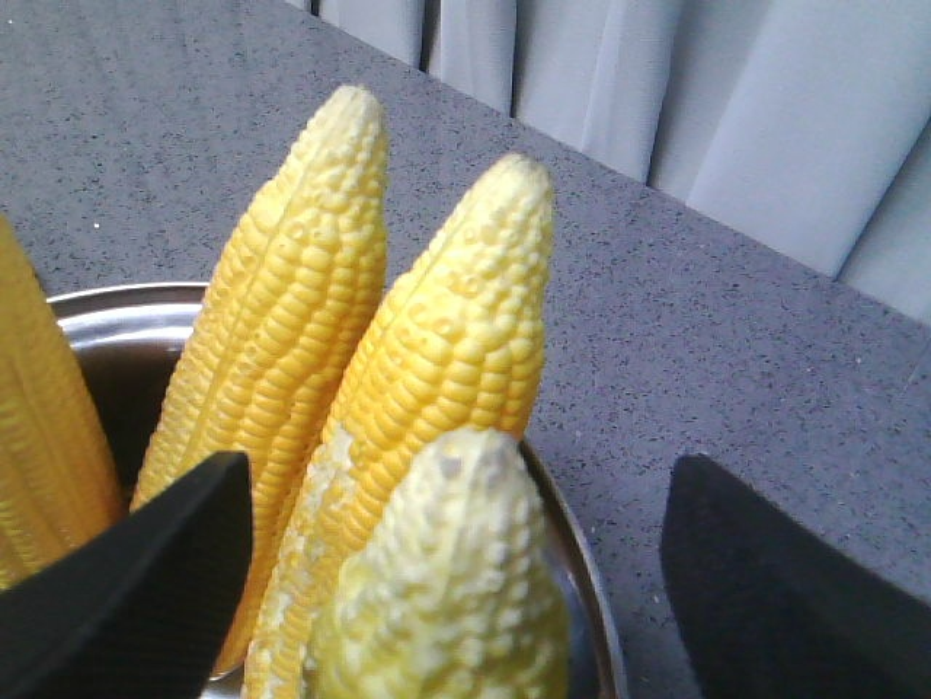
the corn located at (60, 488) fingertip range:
0.13 m
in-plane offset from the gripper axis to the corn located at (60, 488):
0.11 m left, then 0.04 m down
